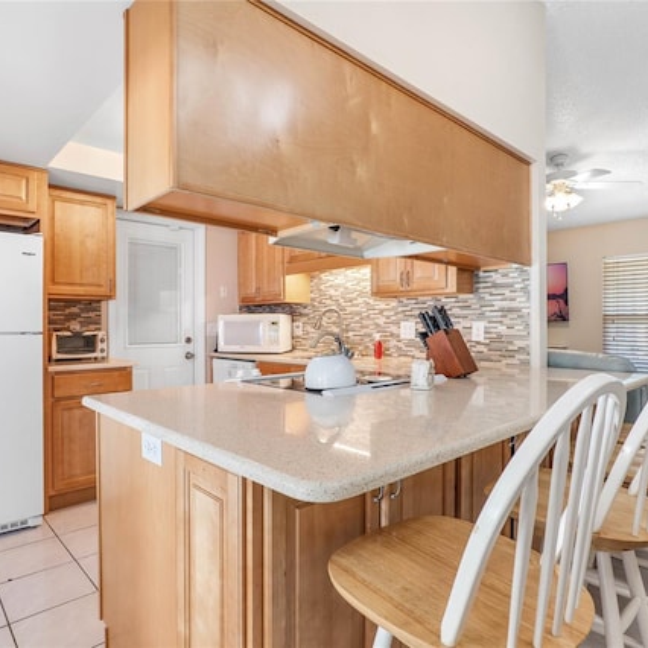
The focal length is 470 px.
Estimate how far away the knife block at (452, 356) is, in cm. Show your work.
Opposite edges: (439, 330), (462, 378)
Physical size ≈ 23.5 cm
Size in pixels = sqrt((462 - 439)^2 + (378 - 330)^2) = 53 px
Depth = focal length * physical size / size in pixels = 470 * 23.5 / 53 = 208.4 cm
